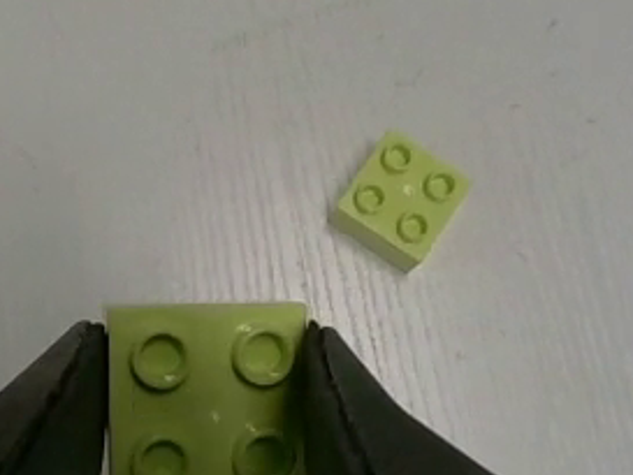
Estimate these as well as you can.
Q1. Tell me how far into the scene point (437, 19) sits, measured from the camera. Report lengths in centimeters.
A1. 32.3 centimeters

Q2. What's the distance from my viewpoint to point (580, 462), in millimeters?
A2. 293 millimeters

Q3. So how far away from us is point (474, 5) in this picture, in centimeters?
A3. 32.5 centimeters

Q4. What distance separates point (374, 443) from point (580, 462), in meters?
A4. 0.219 meters

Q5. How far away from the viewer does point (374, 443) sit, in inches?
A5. 3.7 inches

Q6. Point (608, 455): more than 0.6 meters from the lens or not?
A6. No

